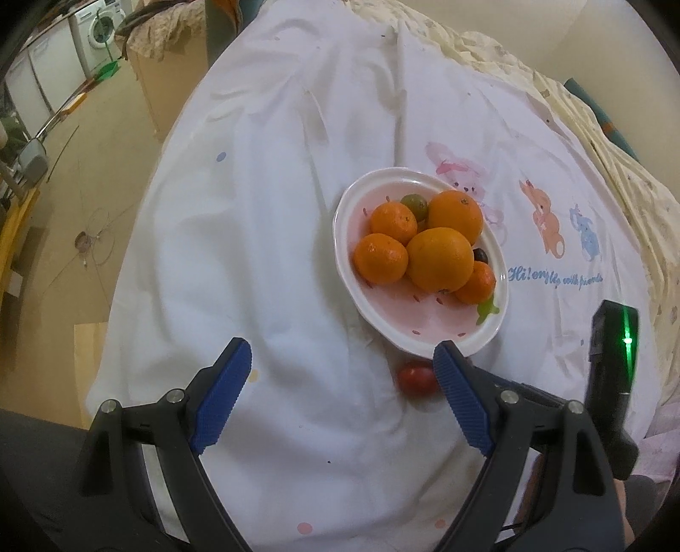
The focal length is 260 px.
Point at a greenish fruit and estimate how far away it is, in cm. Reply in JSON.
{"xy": [415, 205], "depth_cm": 24.4}
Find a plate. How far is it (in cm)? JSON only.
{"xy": [340, 221], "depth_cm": 21.5}
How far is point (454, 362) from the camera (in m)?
0.09
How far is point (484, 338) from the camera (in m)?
0.21
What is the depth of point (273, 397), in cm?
16.3
